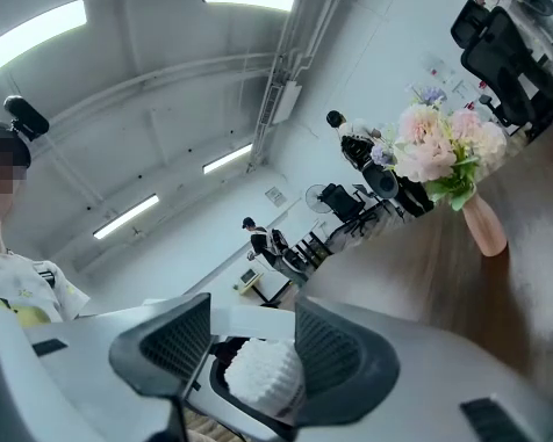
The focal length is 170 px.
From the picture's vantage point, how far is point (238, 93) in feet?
8.61

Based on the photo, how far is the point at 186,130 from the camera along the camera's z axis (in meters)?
2.49

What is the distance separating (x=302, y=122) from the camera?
3.45m

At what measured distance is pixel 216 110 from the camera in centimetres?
261.8

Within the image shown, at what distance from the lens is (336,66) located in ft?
7.48

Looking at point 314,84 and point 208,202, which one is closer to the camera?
point 314,84

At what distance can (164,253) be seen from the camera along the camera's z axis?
3267 mm

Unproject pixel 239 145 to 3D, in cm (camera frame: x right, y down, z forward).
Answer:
(-80.0, -169.1, 364.9)

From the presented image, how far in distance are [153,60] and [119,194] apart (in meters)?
2.23

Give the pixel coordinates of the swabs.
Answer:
(264, 369)

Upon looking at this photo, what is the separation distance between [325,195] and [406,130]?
11.251ft

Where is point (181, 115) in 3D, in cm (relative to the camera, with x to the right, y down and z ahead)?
(-144.1, -163.9, 219.9)

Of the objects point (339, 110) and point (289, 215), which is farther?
point (289, 215)

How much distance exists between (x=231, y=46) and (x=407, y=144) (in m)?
3.04

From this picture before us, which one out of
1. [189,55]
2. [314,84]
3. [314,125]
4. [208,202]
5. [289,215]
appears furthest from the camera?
[289,215]

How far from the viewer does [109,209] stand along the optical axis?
2267 millimetres

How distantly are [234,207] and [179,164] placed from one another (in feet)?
5.43

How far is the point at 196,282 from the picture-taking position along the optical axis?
10.811ft
